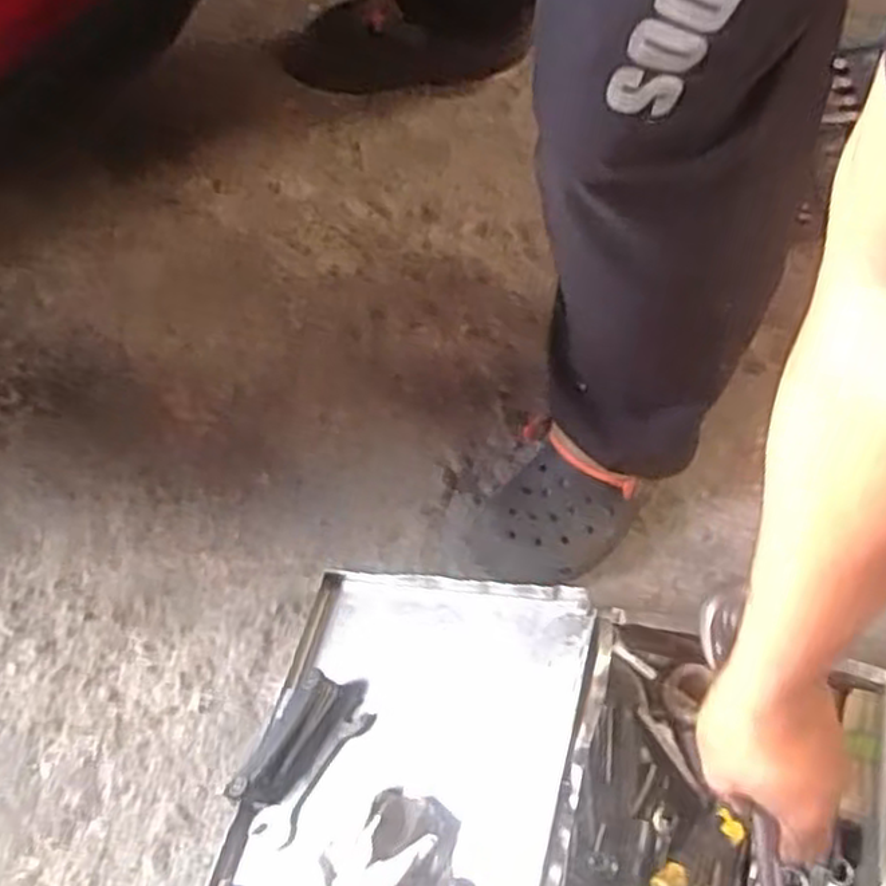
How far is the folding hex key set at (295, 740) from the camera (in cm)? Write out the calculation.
Edges: (338, 682), (245, 806)
Real size across the view ≈ 12.2 cm
Size in the image = √((338 − 245)² + (806 − 682)²) = 155 px
Focal length ≈ 930 px
Depth = focal length × real size / size in the image = 930 × 12.2 / 155 = 73.2 cm
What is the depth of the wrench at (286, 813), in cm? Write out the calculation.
Edges: (377, 716), (261, 843)
Real size across the view ≈ 13.4 cm
Size in the image = √((377 − 261)² + (843 − 716)²) = 172 px
Depth = focal length × real size / size in the image = 930 × 13.4 / 172 = 72.5 cm
